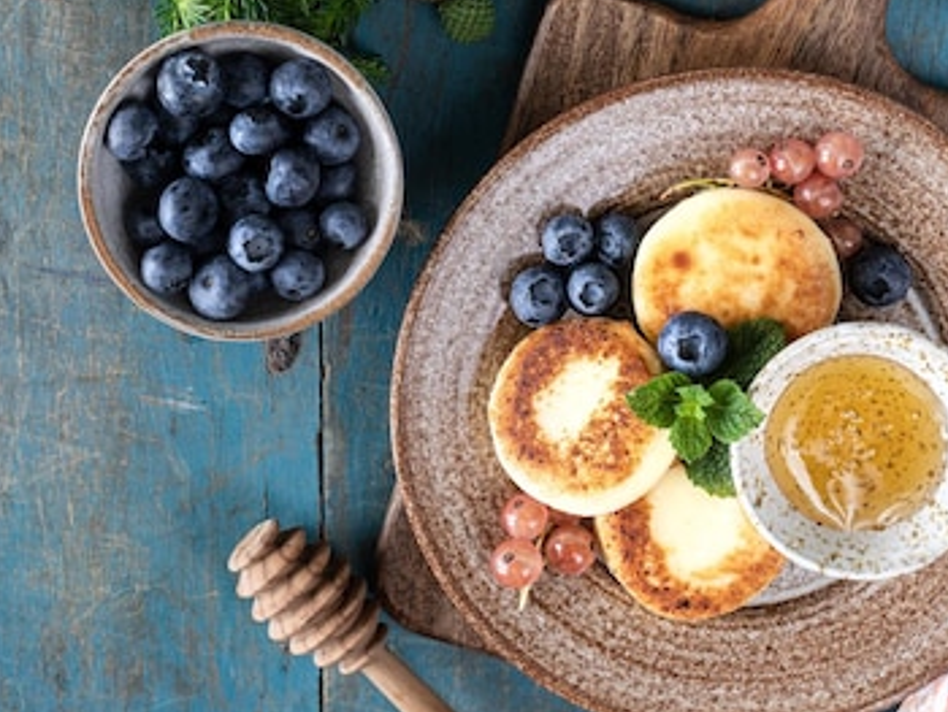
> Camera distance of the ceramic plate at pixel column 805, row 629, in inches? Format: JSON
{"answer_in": 27.6}
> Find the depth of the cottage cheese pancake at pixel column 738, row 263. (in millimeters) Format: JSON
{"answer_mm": 672}
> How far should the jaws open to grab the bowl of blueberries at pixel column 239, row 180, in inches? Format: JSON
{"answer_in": 3.9}
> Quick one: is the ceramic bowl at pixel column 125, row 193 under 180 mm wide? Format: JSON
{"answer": true}
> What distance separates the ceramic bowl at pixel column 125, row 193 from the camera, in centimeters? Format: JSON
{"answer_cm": 66.9}
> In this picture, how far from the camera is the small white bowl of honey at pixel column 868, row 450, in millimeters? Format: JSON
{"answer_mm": 680}
